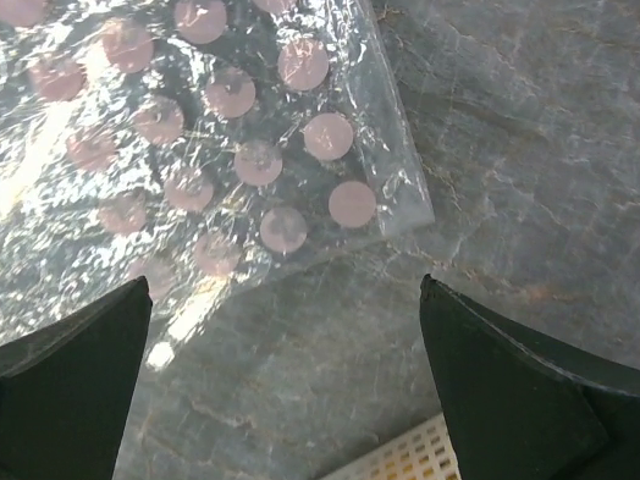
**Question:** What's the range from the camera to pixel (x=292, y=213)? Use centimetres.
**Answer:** Pixel (x=292, y=213) sits about 28 centimetres away.

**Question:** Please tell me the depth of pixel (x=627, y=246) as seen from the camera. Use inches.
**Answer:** About 12 inches.

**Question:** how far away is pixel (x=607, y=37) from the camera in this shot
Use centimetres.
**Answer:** The depth is 27 centimetres.

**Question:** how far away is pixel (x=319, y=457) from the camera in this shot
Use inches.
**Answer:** It's about 13 inches away.

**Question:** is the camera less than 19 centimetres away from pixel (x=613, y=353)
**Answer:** no

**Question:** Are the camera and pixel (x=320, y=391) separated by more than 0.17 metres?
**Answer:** yes

